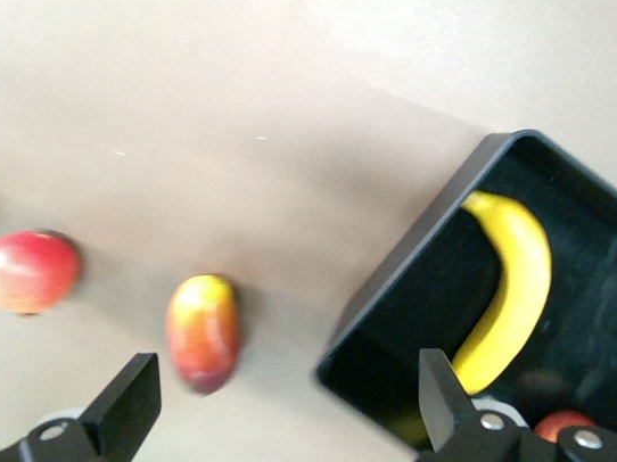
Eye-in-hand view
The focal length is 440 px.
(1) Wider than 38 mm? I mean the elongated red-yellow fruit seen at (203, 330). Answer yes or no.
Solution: yes
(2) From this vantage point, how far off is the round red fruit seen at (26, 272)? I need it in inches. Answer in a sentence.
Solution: Looking through the camera, the round red fruit seen at (26, 272) is about 16.3 in away.
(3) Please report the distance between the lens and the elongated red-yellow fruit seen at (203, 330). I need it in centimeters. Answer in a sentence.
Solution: From the lens, the elongated red-yellow fruit seen at (203, 330) is about 41.1 cm away.
